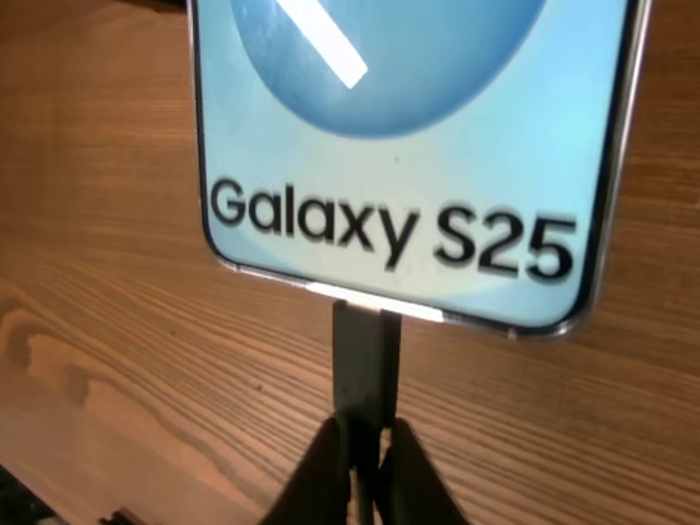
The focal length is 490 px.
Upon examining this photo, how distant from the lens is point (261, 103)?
0.080 meters

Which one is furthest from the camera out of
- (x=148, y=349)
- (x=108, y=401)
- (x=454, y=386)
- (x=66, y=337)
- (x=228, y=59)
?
(x=66, y=337)

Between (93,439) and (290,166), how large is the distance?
526 mm

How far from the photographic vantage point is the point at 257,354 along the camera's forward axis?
363mm

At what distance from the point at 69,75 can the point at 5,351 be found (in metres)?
0.344

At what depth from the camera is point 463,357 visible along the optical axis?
0.894ft

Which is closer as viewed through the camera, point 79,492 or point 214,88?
point 214,88

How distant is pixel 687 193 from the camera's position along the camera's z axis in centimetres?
20.9

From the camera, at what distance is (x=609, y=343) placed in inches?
9.04

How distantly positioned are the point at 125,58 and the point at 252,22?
0.428 meters

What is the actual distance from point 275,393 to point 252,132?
0.299 meters

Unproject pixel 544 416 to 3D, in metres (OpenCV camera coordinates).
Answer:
(0.100, 0.079, 0.249)

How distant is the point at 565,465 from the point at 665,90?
0.185 m

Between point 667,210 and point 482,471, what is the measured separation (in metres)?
0.165

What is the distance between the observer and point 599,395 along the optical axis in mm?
234

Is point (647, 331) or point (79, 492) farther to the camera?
point (79, 492)

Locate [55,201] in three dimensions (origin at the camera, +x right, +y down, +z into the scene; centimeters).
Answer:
(-30.4, -6.4, 51.7)

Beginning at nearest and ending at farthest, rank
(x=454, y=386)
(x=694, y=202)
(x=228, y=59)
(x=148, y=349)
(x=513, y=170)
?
(x=513, y=170), (x=228, y=59), (x=694, y=202), (x=454, y=386), (x=148, y=349)

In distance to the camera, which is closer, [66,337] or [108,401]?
[108,401]

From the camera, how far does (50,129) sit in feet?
1.692

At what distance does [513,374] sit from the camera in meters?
0.257

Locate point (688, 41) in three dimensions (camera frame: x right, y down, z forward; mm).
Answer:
(147, -96, 206)

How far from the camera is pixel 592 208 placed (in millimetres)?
58
